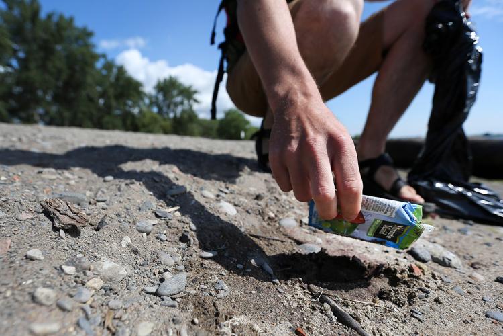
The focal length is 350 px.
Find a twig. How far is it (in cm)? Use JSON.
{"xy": [265, 236], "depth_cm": 44.8}
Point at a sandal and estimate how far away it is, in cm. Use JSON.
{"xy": [262, 147], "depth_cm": 64.4}
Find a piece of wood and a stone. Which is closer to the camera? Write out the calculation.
Piece of wood: pixel (64, 214), depth ≈ 35.8 cm
Stone: pixel (110, 271), depth ≈ 31.6 cm
Compare the depths: 31.6 < 35.8
Answer: stone
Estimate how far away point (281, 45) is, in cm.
38.0
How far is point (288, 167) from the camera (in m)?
0.329
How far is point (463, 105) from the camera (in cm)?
67.2
